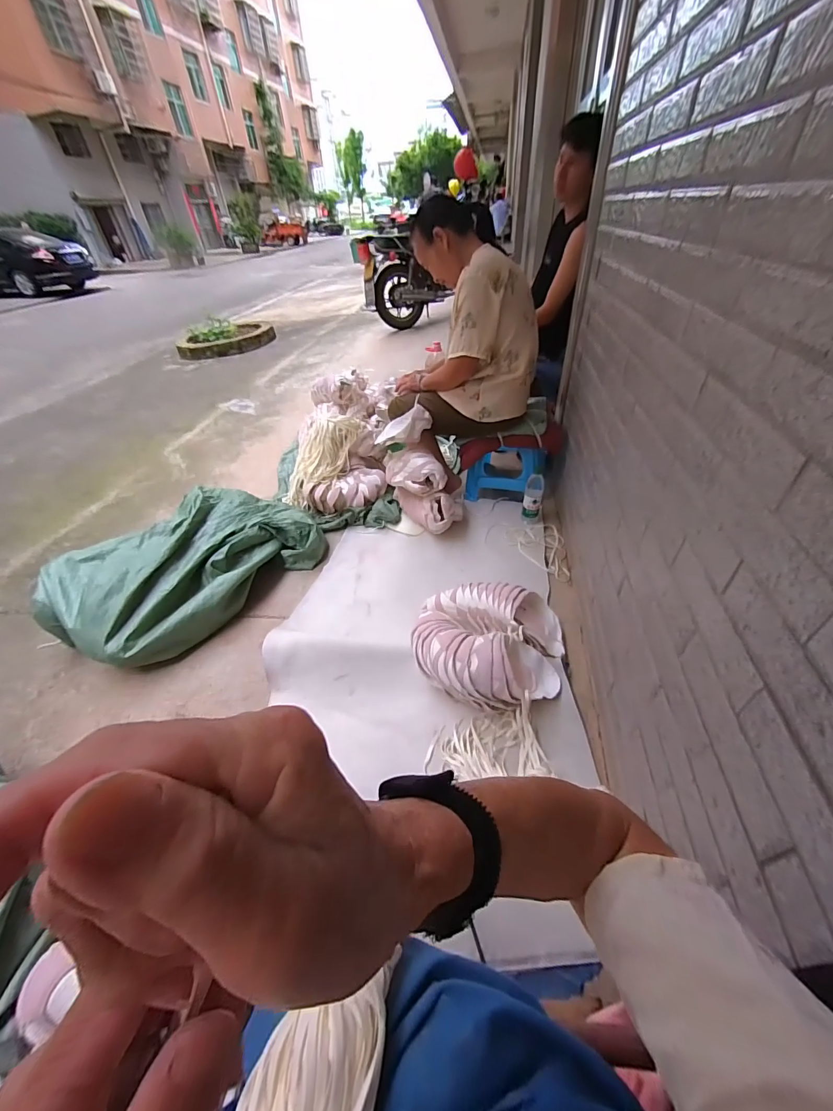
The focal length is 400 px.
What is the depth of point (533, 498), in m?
1.426
